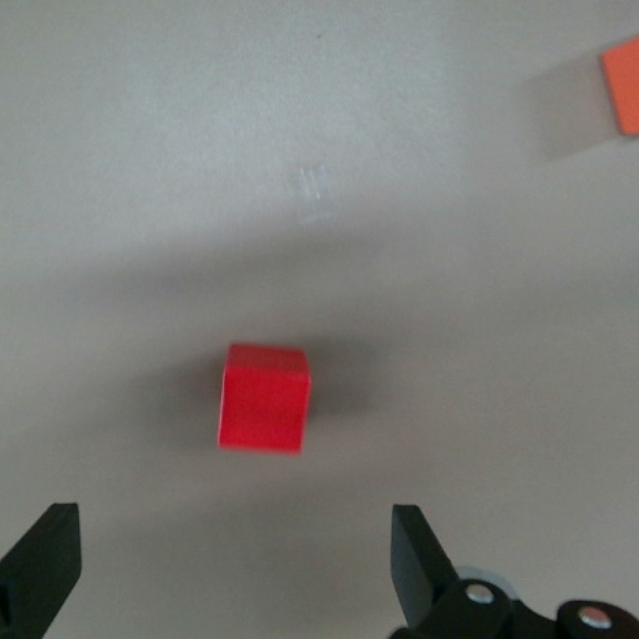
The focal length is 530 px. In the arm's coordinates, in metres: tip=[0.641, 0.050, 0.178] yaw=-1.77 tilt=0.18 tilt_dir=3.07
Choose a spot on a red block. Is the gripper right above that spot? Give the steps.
Red block: pixel (268, 380)
Going straight down, the gripper lands at: (246, 362)
Error right in the image ≈ 0.012 m
Error up in the image ≈ -0.008 m
Image right, in the arm's axes = (cos(yaw), sin(yaw)) = (cos(-1.77), sin(-1.77)) = (-0.198, -0.980)
Image up, in the arm's axes = (-sin(yaw), cos(yaw)) = (0.980, -0.198)
Move = error right · image right + error up · image up = 0.012 · (-0.198, -0.980) + (-0.008) · (0.980, -0.198) = (-0.010, -0.010) m
New position = tip + move = (0.641, 0.050) + (-0.010, -0.010) = (0.631, 0.040) m
Distance to move = √((-0.010)² + (-0.010)²) = 0.014 m
Lined up (within 0.02 m)? 0.014 < 0.02, so yes
